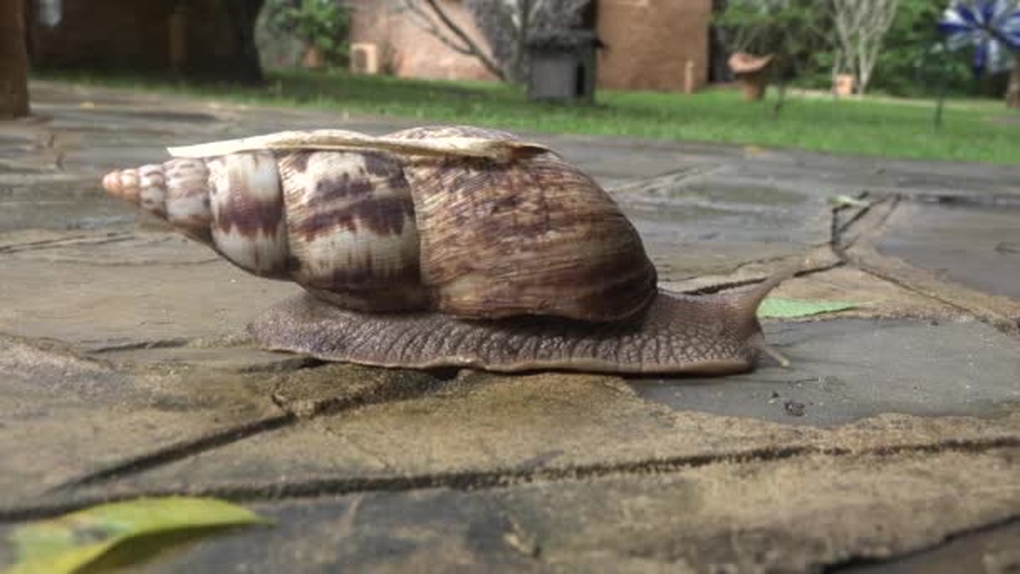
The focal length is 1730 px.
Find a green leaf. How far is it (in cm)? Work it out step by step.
Location: (799, 307)
Edge pixels: (759, 309), (858, 304)
Size in pixels = √((858 − 759)² + (309 − 304)²) = 99 px
Physical size ≈ 2.3 cm
Depth = focal length × physical size / size in pixels = 1730 × 2.3 / 99 = 40.2 cm
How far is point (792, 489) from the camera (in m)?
0.272
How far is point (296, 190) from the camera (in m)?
0.328
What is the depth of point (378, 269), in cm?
33.0
